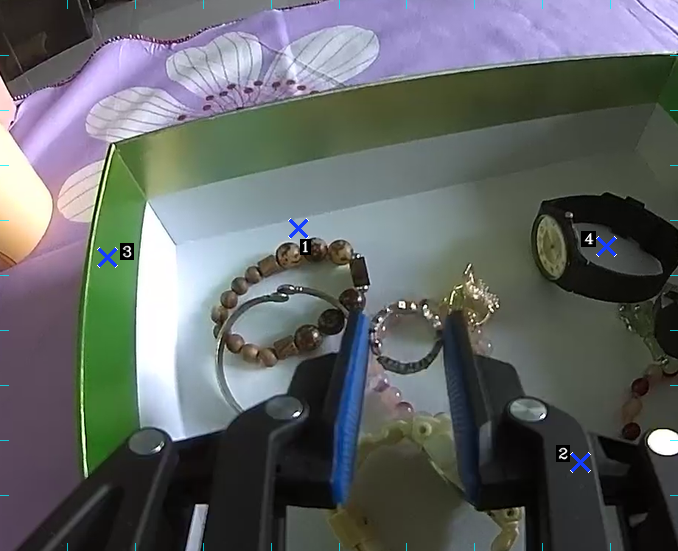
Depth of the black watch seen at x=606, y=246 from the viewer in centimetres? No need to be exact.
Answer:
19cm.
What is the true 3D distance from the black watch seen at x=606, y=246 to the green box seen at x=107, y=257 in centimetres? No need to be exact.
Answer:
22cm.
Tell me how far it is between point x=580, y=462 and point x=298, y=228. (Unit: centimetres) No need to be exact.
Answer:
17cm.
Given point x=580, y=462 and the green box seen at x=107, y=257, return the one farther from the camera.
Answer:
The green box seen at x=107, y=257.
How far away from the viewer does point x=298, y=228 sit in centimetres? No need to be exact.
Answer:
22cm.
